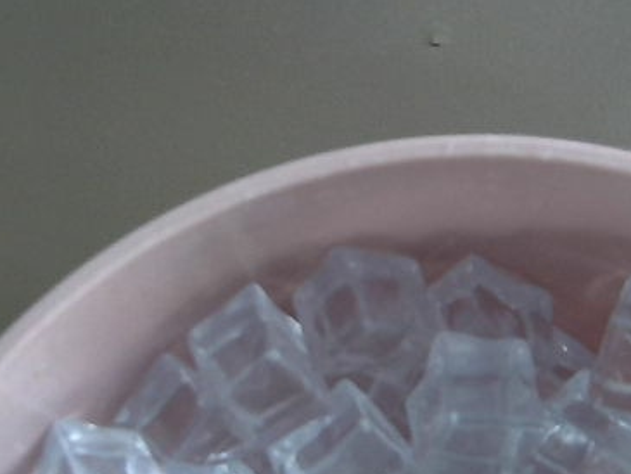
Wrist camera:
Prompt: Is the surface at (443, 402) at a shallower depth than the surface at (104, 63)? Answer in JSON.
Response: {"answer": true}

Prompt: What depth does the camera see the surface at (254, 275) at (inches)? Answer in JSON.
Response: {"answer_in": 7}

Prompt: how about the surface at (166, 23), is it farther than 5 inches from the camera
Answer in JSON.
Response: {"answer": true}

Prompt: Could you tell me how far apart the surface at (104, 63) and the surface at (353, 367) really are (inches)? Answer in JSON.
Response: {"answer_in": 5}

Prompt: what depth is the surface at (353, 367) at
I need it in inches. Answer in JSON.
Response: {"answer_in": 7}

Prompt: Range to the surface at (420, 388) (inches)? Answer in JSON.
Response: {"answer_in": 7}

